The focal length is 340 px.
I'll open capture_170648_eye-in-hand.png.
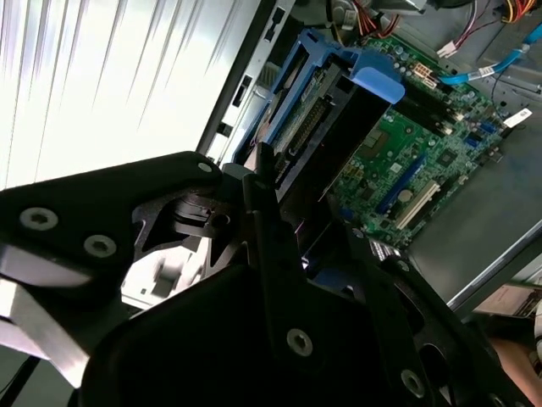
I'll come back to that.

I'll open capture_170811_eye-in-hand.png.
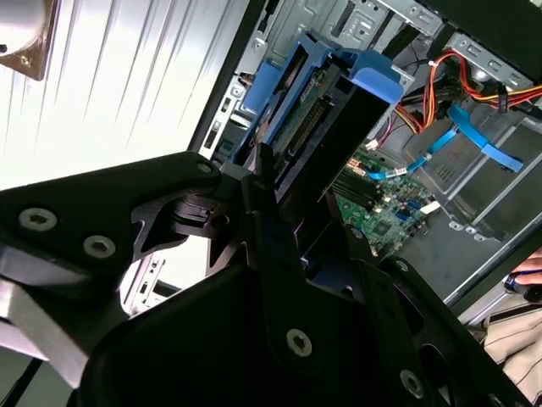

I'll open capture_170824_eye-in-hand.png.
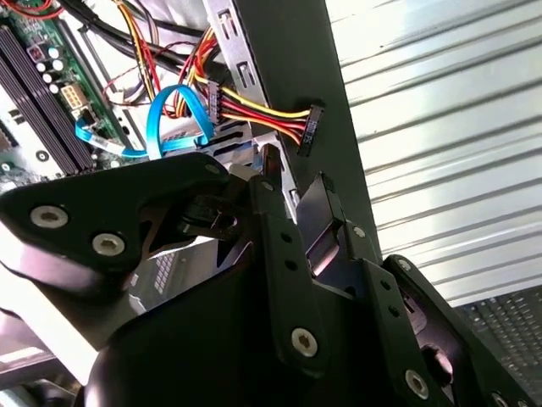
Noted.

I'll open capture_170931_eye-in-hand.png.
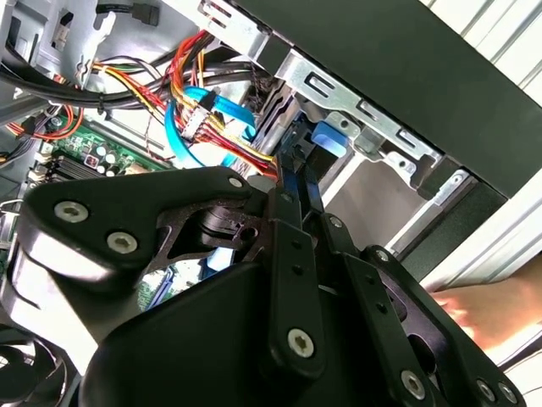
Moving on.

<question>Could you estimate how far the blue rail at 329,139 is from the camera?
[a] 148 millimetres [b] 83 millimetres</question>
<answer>[a]</answer>
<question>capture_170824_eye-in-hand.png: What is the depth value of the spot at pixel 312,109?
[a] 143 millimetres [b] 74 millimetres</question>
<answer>[a]</answer>
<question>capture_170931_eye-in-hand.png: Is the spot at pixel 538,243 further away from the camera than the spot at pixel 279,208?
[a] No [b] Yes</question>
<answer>[b]</answer>
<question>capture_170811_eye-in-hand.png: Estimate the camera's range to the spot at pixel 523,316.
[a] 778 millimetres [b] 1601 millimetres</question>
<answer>[a]</answer>
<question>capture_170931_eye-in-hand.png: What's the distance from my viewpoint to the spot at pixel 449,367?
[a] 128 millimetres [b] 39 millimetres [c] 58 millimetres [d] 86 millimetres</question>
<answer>[d]</answer>
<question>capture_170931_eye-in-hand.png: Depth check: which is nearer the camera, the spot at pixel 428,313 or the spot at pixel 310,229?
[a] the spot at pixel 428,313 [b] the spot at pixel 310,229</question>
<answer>[a]</answer>
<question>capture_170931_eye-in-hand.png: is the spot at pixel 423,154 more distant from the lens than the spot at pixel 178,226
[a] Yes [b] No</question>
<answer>[a]</answer>
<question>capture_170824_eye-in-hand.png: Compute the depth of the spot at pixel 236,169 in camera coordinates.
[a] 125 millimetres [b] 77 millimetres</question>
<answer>[a]</answer>
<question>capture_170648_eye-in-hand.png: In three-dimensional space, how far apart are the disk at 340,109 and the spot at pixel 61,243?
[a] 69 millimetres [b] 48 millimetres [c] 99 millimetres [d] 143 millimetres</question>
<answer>[c]</answer>
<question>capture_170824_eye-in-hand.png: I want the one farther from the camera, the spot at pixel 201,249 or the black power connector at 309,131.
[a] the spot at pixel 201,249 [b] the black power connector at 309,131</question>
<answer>[a]</answer>
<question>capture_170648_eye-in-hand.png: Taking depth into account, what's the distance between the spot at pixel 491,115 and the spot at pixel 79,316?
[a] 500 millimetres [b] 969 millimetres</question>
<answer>[a]</answer>
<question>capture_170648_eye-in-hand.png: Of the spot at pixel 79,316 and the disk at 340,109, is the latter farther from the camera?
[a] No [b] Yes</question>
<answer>[b]</answer>
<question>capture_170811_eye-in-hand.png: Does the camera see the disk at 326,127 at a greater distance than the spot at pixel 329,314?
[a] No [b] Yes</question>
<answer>[b]</answer>
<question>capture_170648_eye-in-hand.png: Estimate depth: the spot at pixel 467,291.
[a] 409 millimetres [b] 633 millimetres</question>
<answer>[a]</answer>
